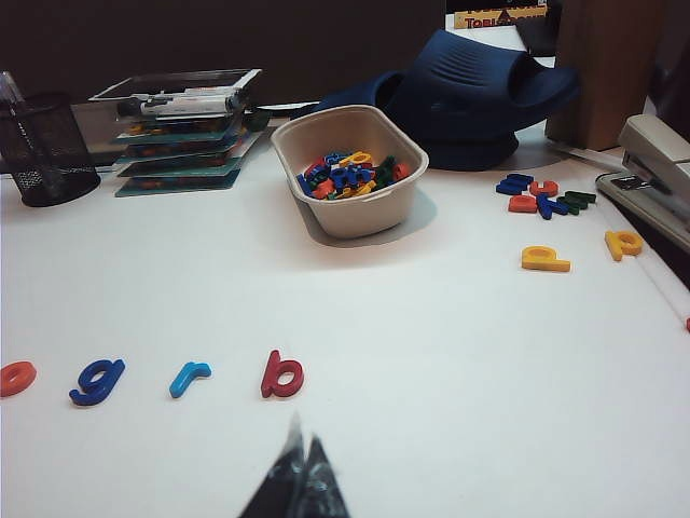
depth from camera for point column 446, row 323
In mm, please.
It's about 317 mm away.
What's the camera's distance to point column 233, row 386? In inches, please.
11.4 in.
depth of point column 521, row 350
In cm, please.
Around 29.2 cm.
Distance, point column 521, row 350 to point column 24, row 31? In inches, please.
That's roughly 28.9 in.
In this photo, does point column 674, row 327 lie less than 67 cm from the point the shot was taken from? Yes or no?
Yes.
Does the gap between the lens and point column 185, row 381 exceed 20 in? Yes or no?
No.
